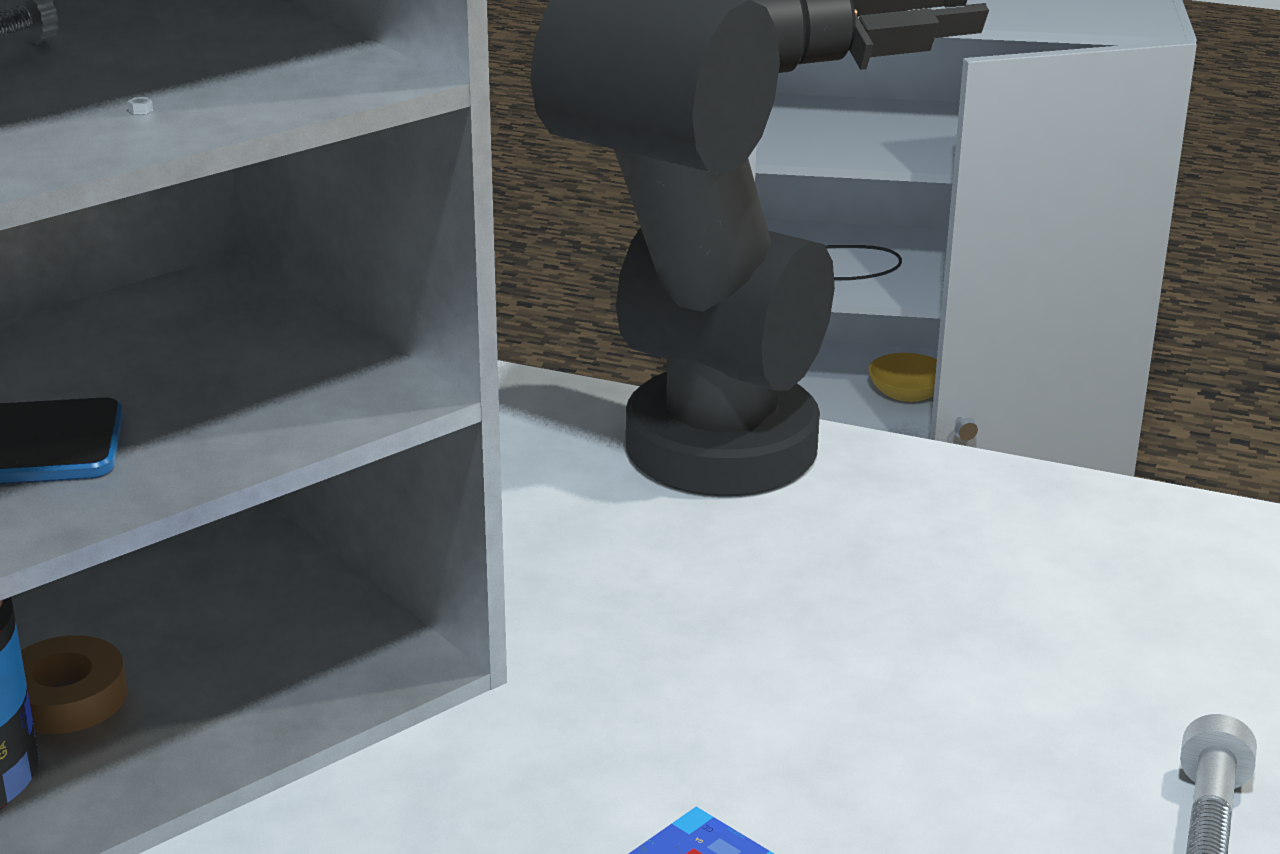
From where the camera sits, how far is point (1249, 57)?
16.224 ft

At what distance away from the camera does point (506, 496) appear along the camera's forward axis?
132.4 centimetres

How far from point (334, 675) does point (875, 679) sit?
12.02 inches

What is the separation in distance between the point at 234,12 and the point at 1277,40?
445.4 centimetres

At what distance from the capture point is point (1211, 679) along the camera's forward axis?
115.2cm

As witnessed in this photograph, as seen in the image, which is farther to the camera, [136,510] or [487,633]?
[487,633]

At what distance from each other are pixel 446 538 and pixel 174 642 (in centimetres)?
17.3

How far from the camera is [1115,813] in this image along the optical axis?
1.05m

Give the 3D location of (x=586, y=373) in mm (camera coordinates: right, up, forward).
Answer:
(-91, 91, 3453)

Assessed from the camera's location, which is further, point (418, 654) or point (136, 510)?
point (418, 654)

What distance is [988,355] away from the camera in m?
2.36

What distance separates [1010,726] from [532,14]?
14.102ft

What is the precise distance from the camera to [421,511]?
3.730 ft

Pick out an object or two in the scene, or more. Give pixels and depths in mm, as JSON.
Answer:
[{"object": "nut", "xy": [140, 105], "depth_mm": 924}]

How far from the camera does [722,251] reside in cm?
123.8

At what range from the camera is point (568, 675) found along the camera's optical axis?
3.776 ft

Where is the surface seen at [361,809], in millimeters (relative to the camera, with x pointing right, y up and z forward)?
(-144, -198, 1047)

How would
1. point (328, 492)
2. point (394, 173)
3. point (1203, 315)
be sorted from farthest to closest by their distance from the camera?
1. point (1203, 315)
2. point (328, 492)
3. point (394, 173)
